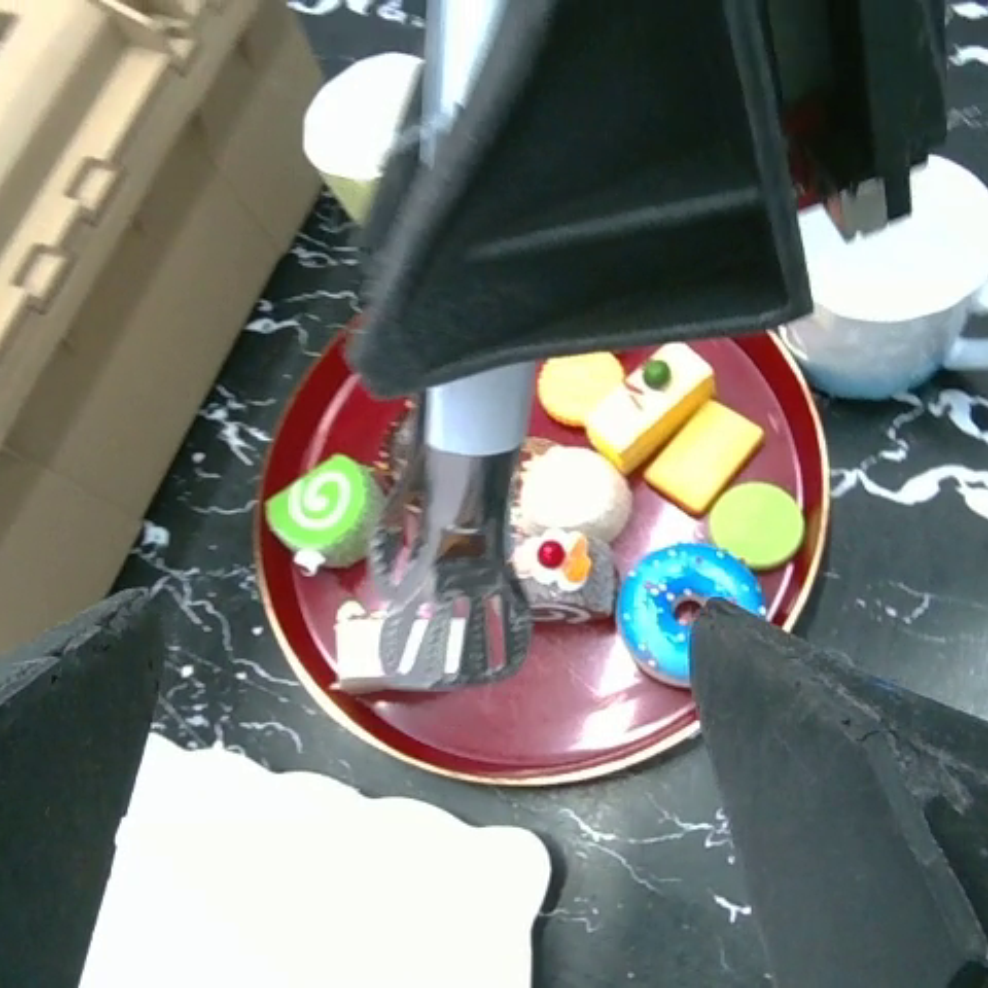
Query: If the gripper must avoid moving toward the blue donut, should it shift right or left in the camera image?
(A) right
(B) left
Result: (B) left
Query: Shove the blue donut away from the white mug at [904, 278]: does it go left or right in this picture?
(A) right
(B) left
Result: (B) left
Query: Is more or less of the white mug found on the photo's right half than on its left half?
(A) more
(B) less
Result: (A) more
